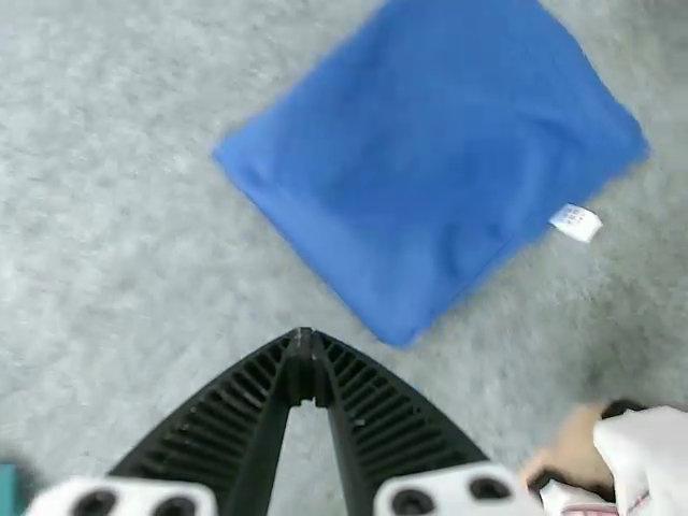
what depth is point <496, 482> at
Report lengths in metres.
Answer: 0.08 m, roughly.
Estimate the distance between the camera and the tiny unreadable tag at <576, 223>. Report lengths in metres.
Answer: Looks like 0.26 m.
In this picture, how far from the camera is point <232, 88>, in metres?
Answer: The camera is 0.26 m from point <232, 88>.
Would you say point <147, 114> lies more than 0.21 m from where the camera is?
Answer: Yes
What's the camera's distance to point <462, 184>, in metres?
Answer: 0.26 m.
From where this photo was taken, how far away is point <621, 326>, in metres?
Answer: Roughly 0.26 m from the viewpoint.
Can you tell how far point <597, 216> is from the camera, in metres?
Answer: The depth is 0.26 m.
